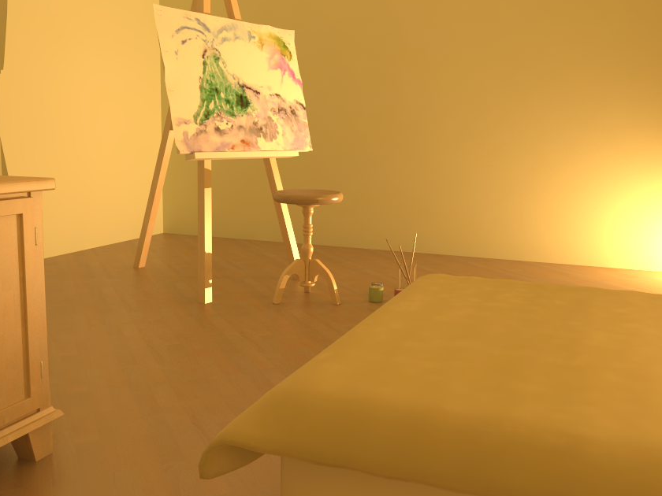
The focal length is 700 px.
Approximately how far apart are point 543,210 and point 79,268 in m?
3.01

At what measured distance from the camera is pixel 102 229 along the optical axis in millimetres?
5076

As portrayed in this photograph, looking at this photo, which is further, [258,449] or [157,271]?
[157,271]

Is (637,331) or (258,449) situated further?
(637,331)

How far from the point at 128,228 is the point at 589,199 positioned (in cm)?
334

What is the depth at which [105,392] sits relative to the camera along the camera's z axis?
225cm

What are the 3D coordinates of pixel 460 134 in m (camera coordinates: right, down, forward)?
(0.89, -0.78, 4.81)

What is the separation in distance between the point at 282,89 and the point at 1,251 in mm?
2574

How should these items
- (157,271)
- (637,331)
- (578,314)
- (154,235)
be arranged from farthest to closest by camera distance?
(154,235), (157,271), (578,314), (637,331)

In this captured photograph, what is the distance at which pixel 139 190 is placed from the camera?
545 centimetres

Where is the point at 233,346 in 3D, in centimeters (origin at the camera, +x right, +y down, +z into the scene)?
(-38, 39, 276)

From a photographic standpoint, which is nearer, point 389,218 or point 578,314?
point 578,314

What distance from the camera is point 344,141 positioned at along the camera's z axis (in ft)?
16.8

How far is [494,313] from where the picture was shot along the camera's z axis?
1645mm

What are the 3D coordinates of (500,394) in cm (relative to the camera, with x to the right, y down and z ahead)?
(27, 23, 114)

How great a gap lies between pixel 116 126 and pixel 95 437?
364 cm

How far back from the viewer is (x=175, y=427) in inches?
78.5

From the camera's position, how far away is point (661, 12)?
14.0 feet

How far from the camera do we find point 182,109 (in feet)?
11.0

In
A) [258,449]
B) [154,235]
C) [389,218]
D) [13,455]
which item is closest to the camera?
[258,449]

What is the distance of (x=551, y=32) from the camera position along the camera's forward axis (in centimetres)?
451

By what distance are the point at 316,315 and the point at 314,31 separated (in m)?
2.63

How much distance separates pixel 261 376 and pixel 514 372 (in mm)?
1334
